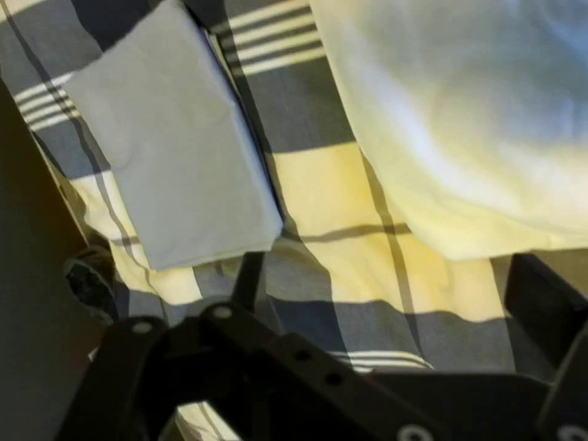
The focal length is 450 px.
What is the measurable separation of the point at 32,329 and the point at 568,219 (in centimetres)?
174.4

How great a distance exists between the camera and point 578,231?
0.24 m

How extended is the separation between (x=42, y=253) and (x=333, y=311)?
150.1 centimetres

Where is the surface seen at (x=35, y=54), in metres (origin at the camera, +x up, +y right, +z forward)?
(0.156, -0.243, 0.427)

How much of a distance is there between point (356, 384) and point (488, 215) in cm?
21.2

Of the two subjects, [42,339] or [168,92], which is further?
[42,339]

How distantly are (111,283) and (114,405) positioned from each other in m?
1.50

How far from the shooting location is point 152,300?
0.54 m

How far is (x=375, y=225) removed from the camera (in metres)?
0.35

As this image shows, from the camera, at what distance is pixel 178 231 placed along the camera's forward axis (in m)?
0.44

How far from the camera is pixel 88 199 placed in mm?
501

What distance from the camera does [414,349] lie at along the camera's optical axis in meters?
0.40

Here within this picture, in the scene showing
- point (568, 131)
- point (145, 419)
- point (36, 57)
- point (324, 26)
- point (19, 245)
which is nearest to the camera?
point (145, 419)

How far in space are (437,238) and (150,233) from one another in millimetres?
292

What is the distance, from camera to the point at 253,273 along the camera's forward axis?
0.454 feet

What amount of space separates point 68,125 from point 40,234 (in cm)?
133.0

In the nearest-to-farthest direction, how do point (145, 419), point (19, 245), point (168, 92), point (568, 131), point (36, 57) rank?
point (145, 419) < point (568, 131) < point (168, 92) < point (36, 57) < point (19, 245)

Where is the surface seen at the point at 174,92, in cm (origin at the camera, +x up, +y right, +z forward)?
(10.6, -10.0, 37.6)

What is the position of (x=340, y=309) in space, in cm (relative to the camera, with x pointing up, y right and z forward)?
(-8.4, 4.4, 42.0)

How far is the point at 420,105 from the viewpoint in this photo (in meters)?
0.25

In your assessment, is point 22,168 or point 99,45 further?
point 22,168

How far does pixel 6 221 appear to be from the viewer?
1.51 meters

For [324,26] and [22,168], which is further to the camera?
[22,168]
